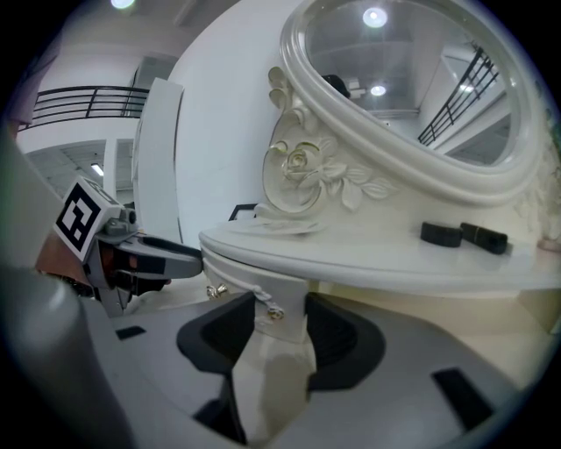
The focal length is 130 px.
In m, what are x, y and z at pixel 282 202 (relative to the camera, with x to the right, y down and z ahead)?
(0.002, -0.041, 0.231)

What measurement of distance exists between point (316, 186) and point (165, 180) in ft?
3.246

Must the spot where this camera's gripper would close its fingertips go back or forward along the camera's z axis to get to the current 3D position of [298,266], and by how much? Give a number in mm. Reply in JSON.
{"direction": "back", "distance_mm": 27}

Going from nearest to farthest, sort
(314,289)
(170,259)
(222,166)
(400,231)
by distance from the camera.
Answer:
(314,289) < (170,259) < (400,231) < (222,166)

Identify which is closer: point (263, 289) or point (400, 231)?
point (263, 289)

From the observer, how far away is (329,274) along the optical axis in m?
0.080

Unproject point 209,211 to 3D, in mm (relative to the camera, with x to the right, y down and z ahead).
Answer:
(-292, -55, 496)

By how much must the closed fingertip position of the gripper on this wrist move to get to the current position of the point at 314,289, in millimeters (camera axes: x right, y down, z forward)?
(32, -4, -13)

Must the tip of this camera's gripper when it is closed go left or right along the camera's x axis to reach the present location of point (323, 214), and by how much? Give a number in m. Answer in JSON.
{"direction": "right", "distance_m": 0.070}

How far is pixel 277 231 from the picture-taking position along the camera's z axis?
151 mm

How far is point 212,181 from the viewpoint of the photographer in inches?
17.80

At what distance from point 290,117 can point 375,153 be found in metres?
0.148

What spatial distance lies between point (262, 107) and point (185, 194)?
633 mm

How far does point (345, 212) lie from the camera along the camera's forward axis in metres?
0.177

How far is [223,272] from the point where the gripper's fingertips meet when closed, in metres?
0.049

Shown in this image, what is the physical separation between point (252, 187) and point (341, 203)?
0.237 meters

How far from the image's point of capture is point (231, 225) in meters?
0.187

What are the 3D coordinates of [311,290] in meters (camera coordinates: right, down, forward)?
(0.022, 0.049, 0.091)

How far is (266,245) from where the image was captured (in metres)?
0.116

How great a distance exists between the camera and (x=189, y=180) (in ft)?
1.925

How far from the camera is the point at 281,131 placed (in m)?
0.208

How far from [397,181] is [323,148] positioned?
0.363ft

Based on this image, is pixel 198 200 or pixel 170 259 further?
pixel 198 200

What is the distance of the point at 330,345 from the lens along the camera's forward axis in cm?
6.1

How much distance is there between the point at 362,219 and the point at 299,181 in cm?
10.7

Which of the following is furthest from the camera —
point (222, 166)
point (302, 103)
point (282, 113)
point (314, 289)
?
point (222, 166)
